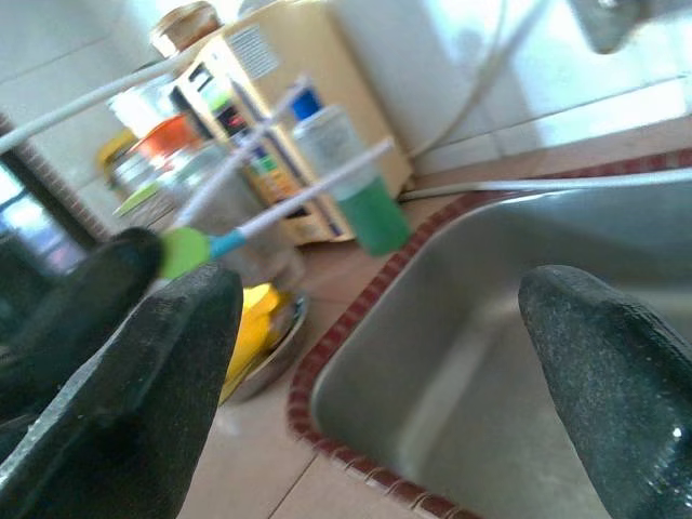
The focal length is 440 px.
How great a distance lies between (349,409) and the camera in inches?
15.30

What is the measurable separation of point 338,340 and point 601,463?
340mm

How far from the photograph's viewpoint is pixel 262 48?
448mm

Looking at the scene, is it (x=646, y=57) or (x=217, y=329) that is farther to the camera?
(x=646, y=57)

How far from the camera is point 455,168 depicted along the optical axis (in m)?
0.564

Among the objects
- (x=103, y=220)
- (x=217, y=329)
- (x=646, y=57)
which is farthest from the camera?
(x=103, y=220)

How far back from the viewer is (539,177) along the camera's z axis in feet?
1.410

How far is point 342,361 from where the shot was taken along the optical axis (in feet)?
1.311

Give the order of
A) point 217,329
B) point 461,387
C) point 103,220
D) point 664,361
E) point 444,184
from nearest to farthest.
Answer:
point 664,361 < point 217,329 < point 461,387 < point 444,184 < point 103,220

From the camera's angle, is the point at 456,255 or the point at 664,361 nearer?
the point at 664,361

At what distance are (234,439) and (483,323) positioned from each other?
29.9cm

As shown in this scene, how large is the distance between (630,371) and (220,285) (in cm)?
7.2

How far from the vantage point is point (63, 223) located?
36.68 inches

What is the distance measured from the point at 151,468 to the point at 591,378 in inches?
2.79

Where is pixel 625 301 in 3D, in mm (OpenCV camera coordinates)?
(48, 8, 73)

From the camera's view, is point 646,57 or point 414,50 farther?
point 414,50

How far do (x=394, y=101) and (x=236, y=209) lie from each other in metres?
0.245

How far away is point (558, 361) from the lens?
83mm

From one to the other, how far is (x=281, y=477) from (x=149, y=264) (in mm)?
190

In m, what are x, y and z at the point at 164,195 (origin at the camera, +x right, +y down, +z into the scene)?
(-0.223, -0.073, 0.542)

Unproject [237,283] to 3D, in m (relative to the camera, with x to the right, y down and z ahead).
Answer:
(-0.023, 0.007, 0.096)

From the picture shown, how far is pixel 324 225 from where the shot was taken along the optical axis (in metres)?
0.526

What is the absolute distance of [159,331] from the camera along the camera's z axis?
6.8cm
